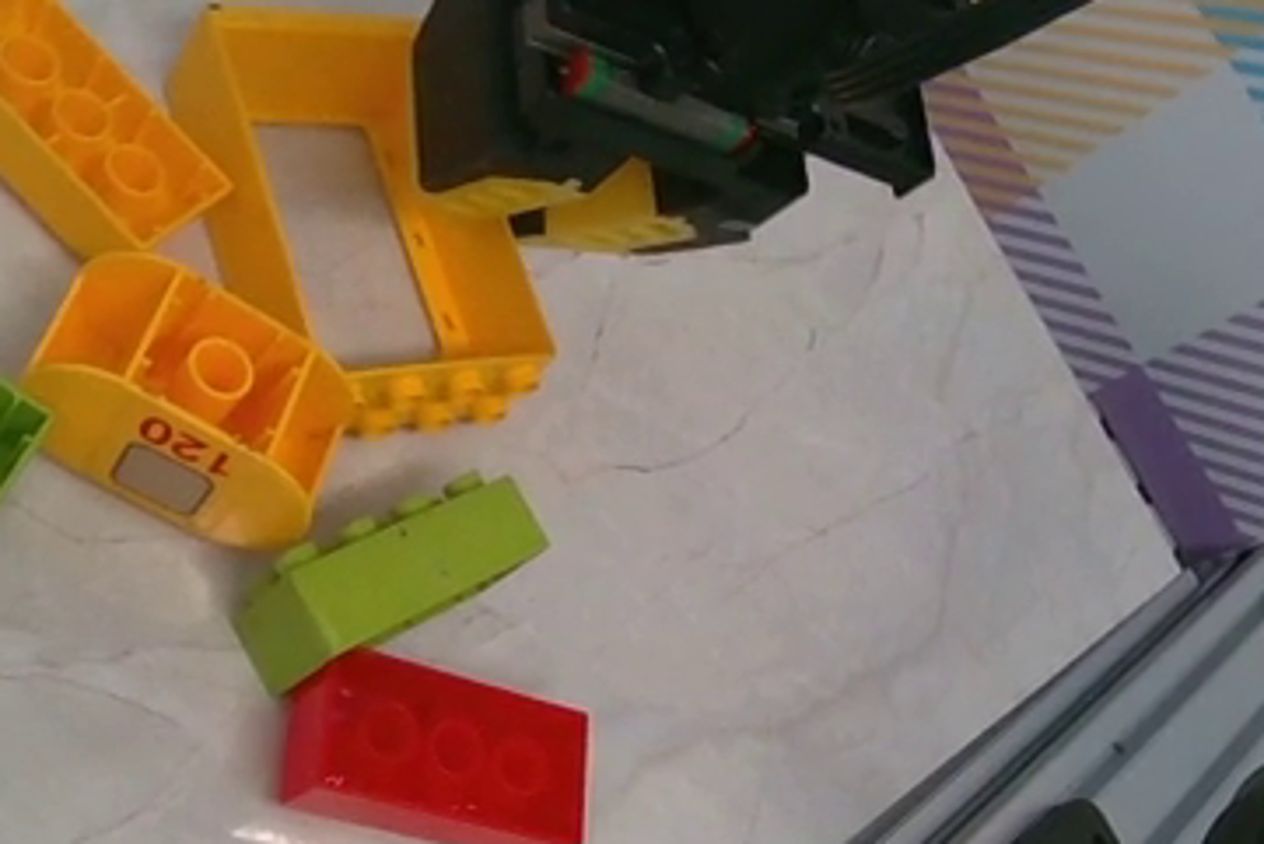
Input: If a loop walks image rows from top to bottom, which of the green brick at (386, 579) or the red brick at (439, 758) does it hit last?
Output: The red brick.
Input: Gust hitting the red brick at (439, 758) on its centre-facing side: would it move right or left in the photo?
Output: Left.
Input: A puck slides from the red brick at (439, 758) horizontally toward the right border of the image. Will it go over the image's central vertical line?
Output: Yes.
